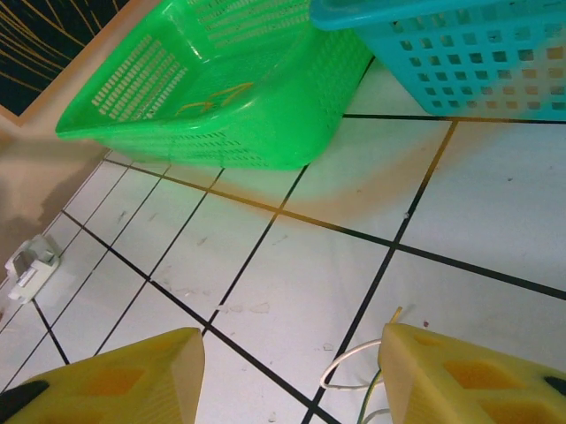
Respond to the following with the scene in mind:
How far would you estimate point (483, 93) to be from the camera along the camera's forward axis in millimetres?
192

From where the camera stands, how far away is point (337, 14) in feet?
0.562

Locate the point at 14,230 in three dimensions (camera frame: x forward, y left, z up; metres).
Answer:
(0.554, 0.430, -0.025)

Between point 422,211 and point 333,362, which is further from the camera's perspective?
point 422,211

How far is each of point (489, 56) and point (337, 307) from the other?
0.497 ft

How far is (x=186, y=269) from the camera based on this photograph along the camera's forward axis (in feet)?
0.972

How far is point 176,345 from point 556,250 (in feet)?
0.571

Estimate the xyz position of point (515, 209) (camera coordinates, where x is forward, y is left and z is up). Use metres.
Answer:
(0.181, -0.122, 0.003)

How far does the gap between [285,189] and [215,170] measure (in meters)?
0.103

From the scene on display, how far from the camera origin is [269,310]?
0.230 meters

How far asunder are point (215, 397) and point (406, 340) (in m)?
0.175

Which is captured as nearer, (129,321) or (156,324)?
(156,324)

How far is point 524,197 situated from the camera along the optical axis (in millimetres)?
182

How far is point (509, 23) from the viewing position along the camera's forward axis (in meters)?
0.143

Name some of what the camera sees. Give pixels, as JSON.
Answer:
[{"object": "white cable", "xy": [352, 352]}]

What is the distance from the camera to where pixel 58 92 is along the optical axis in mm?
557

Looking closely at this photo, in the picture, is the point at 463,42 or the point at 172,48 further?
the point at 172,48

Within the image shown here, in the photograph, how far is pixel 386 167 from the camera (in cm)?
24.2
